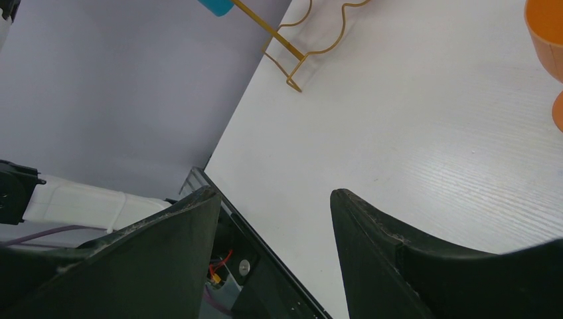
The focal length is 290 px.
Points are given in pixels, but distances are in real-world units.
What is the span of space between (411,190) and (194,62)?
0.579 meters

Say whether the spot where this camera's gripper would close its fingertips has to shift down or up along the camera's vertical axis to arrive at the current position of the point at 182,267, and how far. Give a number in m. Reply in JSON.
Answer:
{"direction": "down", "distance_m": 0.018}

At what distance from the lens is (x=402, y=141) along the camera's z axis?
398 millimetres

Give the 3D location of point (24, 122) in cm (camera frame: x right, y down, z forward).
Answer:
(-51.4, -7.2, 57.0)

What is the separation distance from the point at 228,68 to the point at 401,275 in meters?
0.756

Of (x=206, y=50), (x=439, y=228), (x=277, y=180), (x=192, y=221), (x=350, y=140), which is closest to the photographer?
(x=192, y=221)

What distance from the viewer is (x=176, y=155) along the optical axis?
77.3 centimetres

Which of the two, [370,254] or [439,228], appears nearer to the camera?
[370,254]

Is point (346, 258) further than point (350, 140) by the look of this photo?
No

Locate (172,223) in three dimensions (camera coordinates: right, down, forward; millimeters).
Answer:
(-34, 21, 92)

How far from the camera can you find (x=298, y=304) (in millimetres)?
435

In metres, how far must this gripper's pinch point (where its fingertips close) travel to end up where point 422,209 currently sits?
0.275

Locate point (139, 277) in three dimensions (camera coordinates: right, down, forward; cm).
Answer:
(-3.3, 2.8, 6.7)

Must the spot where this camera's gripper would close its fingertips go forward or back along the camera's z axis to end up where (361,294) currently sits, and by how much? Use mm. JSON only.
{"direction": "back", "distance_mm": 50}

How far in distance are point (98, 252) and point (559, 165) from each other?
14.89 inches

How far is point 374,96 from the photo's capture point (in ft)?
1.493

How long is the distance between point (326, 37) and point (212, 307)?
58.9cm

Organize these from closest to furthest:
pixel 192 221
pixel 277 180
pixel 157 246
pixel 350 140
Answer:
pixel 157 246, pixel 192 221, pixel 350 140, pixel 277 180

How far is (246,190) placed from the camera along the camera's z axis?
2.015 ft

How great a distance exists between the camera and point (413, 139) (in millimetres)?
388

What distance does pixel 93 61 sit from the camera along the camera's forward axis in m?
0.595

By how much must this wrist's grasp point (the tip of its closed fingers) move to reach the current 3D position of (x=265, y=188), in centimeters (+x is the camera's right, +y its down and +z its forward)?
(-2.6, 4.2, 42.4)

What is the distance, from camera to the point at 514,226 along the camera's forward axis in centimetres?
28.5

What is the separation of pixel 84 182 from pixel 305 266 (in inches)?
22.13

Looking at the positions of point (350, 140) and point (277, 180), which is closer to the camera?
point (350, 140)

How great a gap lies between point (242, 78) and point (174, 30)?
0.208m

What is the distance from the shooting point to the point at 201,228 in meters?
0.118
